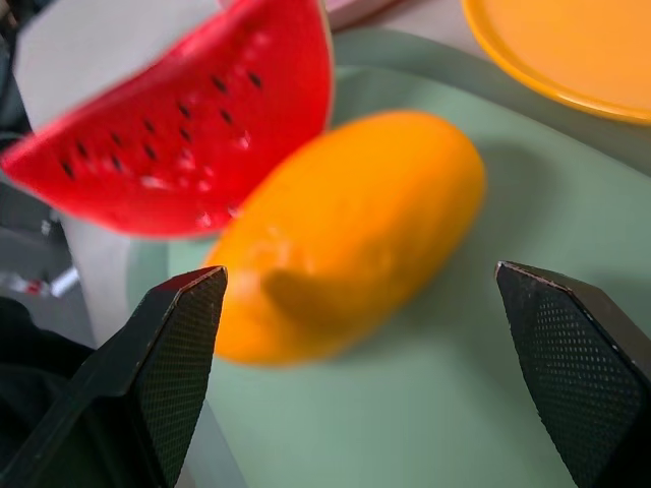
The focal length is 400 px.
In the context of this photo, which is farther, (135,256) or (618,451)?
(135,256)

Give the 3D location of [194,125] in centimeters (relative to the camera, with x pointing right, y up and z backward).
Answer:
(-5.0, 4.8, -16.1)

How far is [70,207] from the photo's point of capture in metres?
0.17

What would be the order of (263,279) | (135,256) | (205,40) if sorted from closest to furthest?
(263,279)
(205,40)
(135,256)

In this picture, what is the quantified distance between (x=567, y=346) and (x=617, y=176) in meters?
0.08

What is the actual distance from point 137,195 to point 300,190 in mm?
95

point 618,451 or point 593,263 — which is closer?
point 618,451

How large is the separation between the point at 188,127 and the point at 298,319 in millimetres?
96

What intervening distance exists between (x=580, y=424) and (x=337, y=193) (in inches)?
2.87

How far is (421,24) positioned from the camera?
0.18 metres

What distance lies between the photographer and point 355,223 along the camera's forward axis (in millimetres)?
106

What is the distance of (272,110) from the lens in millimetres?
161

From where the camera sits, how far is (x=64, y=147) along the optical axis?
0.16 meters

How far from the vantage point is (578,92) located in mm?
135

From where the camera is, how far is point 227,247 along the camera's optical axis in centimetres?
12.3

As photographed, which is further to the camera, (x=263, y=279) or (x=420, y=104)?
(x=420, y=104)

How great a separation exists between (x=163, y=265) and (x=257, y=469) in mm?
110

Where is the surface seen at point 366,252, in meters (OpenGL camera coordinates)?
(0.012, -0.002, -0.106)

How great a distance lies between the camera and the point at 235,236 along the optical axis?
123 millimetres

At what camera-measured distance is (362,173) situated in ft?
0.36

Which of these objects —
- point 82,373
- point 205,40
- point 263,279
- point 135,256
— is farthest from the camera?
point 135,256

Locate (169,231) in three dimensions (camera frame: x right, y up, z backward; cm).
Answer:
(-7.0, 0.6, -18.6)
